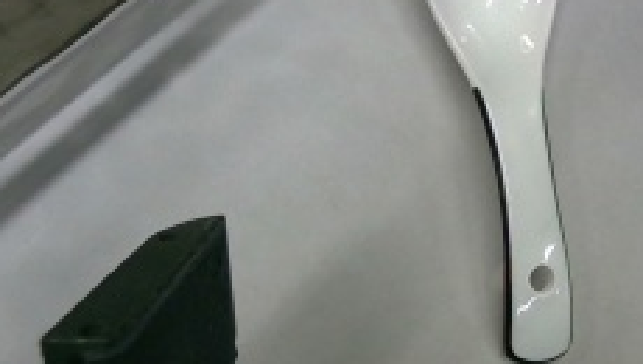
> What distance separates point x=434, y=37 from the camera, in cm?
16.7
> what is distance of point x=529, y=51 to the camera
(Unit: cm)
15.7
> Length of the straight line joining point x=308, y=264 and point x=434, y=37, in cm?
7.2
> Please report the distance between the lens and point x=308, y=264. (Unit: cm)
14.5
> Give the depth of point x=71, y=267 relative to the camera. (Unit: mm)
142
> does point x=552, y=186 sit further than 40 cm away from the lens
no
